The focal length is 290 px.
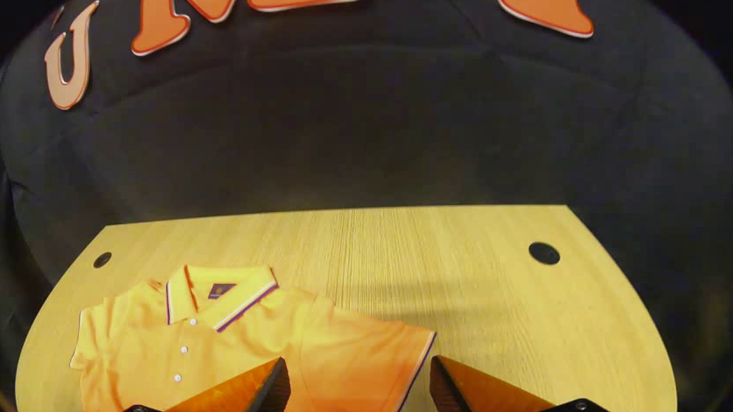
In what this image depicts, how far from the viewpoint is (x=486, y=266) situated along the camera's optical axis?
351mm

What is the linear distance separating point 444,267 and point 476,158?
0.662ft

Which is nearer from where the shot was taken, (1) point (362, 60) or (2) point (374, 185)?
(1) point (362, 60)

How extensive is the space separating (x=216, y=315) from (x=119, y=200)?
18.40 inches

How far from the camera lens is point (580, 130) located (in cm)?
34.6

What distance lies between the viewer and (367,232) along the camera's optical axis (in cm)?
43.6

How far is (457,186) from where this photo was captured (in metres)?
0.461

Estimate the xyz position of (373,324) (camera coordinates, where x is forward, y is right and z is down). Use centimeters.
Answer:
(27.8, 0.9, 14.5)

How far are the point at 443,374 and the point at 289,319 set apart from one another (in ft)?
0.701

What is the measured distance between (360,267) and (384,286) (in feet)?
0.157

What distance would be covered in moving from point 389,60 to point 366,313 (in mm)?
347

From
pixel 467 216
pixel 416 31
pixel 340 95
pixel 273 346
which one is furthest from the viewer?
pixel 467 216

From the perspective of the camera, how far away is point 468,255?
375 mm

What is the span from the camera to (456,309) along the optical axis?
29.0 cm

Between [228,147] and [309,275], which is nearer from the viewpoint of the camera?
[309,275]

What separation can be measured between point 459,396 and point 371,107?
14.47 inches

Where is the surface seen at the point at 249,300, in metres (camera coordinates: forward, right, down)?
(0.300, -0.142, 0.126)

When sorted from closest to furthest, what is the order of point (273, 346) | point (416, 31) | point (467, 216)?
point (273, 346), point (416, 31), point (467, 216)

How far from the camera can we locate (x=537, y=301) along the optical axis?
28.6 centimetres

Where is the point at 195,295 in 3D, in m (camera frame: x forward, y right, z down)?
(0.313, -0.233, 0.132)

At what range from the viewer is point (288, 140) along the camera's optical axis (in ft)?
1.311

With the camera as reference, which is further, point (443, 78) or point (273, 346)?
point (443, 78)

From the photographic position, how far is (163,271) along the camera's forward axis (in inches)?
14.21
